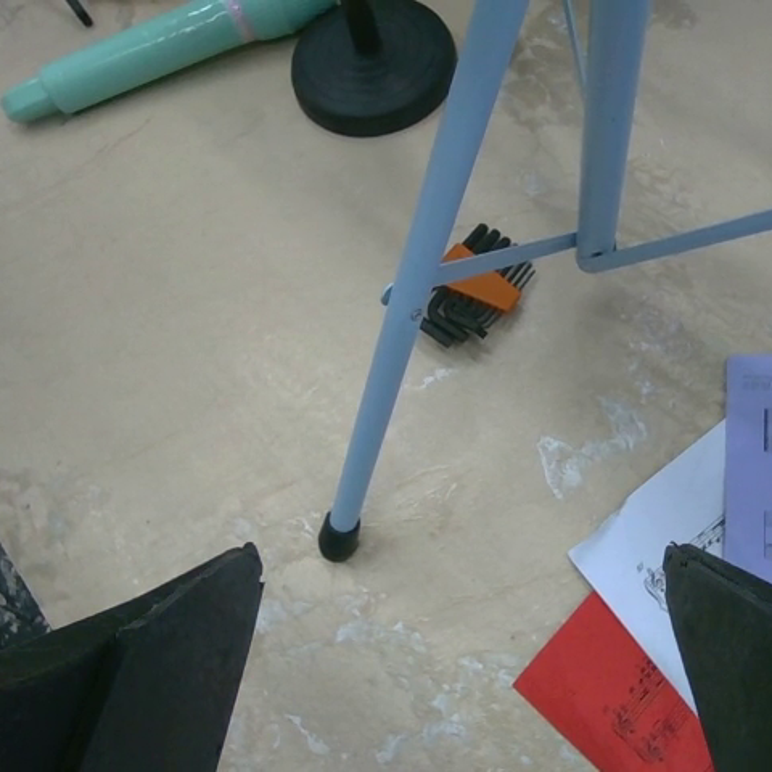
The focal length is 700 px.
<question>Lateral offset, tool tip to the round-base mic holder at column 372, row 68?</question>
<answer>Left 5.6 cm</answer>
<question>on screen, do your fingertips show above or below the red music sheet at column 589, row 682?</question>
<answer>Above</answer>
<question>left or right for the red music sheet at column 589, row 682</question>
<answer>Right</answer>
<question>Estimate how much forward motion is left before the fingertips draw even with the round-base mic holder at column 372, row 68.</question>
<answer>38.2 cm</answer>
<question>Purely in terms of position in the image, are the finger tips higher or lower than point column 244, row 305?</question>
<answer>Lower</answer>
